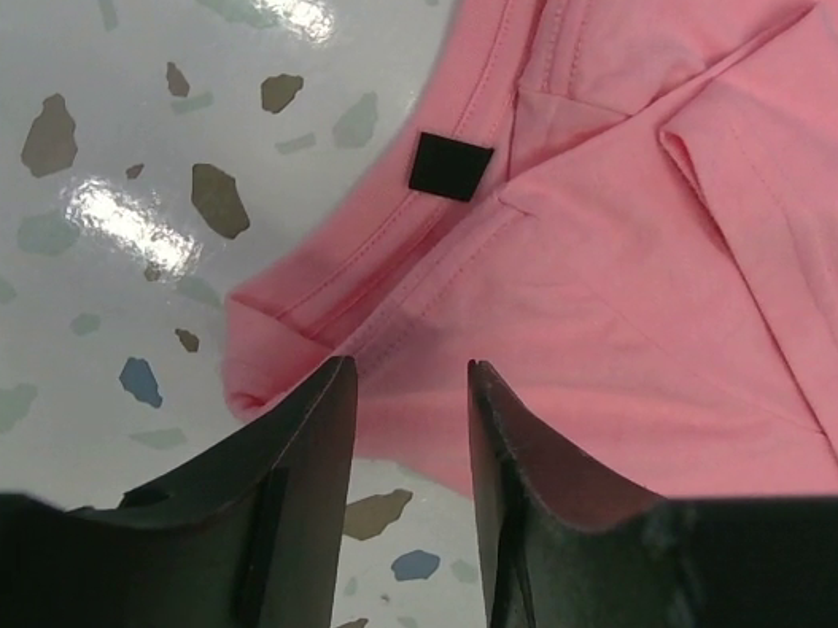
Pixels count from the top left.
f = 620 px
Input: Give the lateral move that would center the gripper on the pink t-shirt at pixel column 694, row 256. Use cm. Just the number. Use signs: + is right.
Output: 8.5
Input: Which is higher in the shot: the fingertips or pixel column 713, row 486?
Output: the fingertips
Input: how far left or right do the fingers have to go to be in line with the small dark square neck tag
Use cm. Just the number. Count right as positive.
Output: 1.0
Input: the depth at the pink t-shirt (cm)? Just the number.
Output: 18.8
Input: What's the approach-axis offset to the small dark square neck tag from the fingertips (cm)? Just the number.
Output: 5.4
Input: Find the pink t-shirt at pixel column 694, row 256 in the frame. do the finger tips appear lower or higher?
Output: lower
